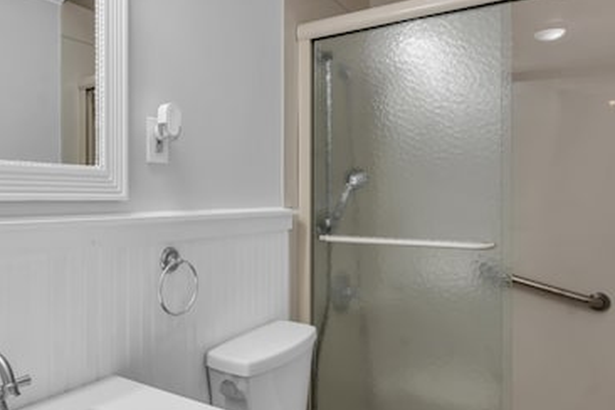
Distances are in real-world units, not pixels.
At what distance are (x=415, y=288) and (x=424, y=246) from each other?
0.15 metres

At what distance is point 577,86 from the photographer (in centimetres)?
237

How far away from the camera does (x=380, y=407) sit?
80.7 inches

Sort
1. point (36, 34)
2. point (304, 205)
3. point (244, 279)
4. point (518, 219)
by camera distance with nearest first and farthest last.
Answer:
point (36, 34) < point (244, 279) < point (304, 205) < point (518, 219)

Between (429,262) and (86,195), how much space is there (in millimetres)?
1155

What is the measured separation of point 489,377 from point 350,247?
62 cm

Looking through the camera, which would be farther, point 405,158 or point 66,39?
point 405,158

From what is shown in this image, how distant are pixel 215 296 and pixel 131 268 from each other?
1.13 ft

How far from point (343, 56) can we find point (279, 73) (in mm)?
249

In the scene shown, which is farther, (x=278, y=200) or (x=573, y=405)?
(x=573, y=405)

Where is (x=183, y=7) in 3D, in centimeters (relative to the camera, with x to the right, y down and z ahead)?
(-35, -56, 154)

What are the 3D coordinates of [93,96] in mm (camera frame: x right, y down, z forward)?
(-500, -252, 1259)

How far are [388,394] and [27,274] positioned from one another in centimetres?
137

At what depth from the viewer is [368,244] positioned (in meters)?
2.03

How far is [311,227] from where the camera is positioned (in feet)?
6.95

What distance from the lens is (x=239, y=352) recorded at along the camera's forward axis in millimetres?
1569

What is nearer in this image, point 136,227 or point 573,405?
point 136,227

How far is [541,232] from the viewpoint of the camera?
2.46m

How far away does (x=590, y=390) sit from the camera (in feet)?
7.80

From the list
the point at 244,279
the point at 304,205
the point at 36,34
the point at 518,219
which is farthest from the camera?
the point at 518,219

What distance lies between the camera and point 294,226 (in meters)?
2.10

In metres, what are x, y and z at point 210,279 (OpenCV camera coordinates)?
(-0.28, 0.22, 1.61)

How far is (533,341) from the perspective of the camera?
248cm
